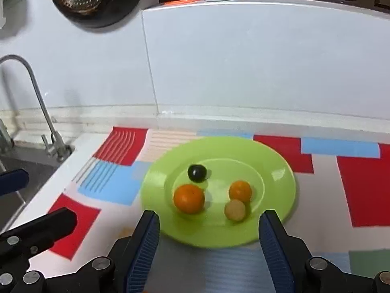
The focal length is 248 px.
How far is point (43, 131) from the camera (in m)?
0.561
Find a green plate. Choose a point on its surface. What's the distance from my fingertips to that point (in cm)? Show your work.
Where the fingertips would meet: at (210, 217), depth ≈ 12.9 cm
Green plate: at (271, 194), depth ≈ 32.6 cm
Forward = object depth - fingertip depth = 32.6 - 12.9 = 19.7 cm
Right of the fingertips ≈ 8.5 cm
Down from the fingertips ≈ 2.5 cm
Distance = sqrt(forward^2 + right^2 + down^2) = sqrt(19.7^2 + 8.5^2 + 2.5^2) = 21.6 cm
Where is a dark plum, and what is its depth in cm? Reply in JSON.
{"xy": [196, 172], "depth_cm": 35.7}
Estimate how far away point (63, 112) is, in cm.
53.0
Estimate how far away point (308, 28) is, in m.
0.325
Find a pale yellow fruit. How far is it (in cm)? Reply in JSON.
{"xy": [235, 209], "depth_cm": 29.3}
